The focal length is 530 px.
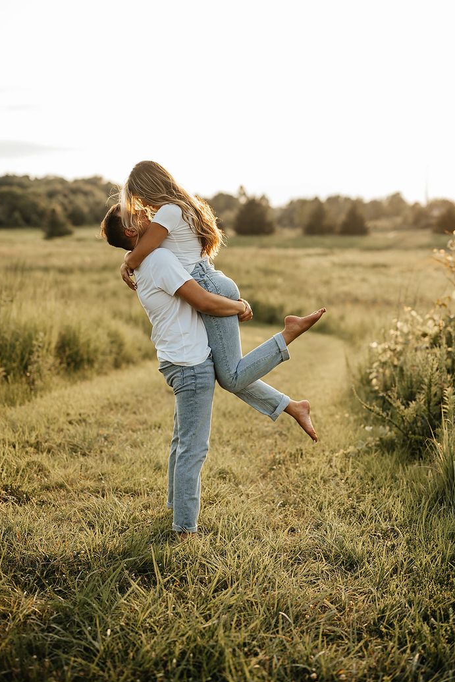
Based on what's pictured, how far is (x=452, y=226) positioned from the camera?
50.5 metres

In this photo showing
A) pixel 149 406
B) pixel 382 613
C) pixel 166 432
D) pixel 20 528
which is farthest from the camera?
pixel 149 406

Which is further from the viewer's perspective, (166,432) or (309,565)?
(166,432)

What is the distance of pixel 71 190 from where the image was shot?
67895 millimetres

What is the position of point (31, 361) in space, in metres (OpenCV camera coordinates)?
(-2.47, 0.25, 6.65)

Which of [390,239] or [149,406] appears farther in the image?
[390,239]

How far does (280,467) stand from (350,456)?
1.97 feet

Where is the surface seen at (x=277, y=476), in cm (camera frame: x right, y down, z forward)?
(39, 107, 414)

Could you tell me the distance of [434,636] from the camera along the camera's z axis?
7.52 feet

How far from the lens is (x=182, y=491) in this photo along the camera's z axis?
9.84ft

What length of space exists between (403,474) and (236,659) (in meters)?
2.30

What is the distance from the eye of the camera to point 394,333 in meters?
5.75

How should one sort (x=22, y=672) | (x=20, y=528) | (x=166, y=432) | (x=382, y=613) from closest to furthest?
(x=22, y=672), (x=382, y=613), (x=20, y=528), (x=166, y=432)

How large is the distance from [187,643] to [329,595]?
2.67ft

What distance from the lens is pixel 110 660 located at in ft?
6.84

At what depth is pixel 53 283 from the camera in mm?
13357

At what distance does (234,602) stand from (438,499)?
1.74 meters

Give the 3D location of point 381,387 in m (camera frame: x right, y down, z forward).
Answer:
(1.66, 0.50, 5.66)

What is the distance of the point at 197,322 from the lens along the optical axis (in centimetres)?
308

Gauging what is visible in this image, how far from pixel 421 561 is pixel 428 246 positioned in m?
43.7

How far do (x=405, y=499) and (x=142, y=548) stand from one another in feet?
5.93

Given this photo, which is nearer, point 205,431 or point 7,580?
point 7,580

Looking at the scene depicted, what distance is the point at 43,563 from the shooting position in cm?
268
